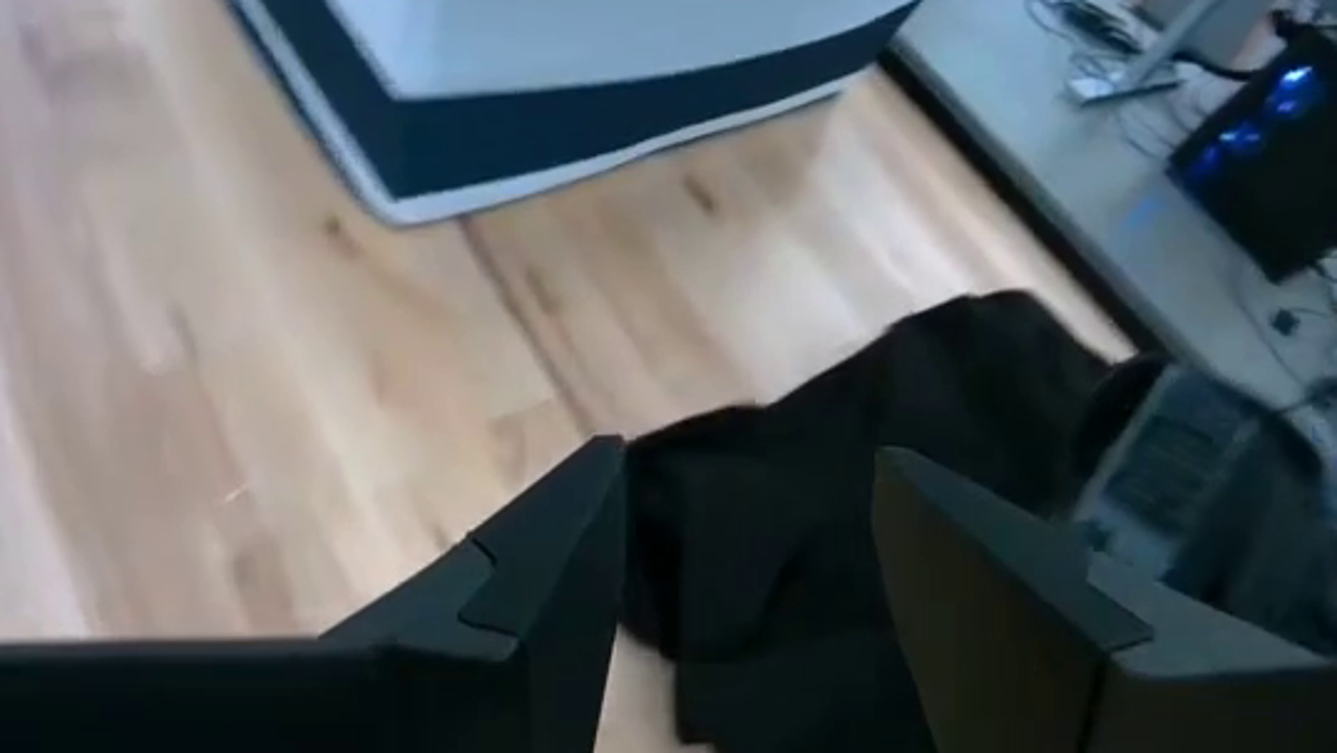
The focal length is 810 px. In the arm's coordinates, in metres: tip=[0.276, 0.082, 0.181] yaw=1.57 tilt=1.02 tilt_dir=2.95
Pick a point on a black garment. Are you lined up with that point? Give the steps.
Black garment: pixel (756, 602)
Where the gripper would land if lowered vertically: (531, 730)
Error right in the image ≈ 0.058 m
Error up in the image ≈ 0.031 m
Image right, in the arm's axes = (cos(yaw), sin(yaw)) = (cos(1.57), sin(1.57)) = (0.001, 1.000)
Image up, in the arm's axes = (-sin(yaw), cos(yaw)) = (-1.000, 0.001)
Move = error right × image right + error up × image up = 0.058 × (0.001, 1.000) + 0.031 × (-1.000, 0.001) = (-0.031, 0.058) m
New position = tip + move = (0.276, 0.082) + (-0.031, 0.058) = (0.245, 0.140) m
Length of the move = √((-0.031)² + 0.058²) = 0.066 m
Lined up (within 0.02 m)? 0.066 ≥ 0.02, so no
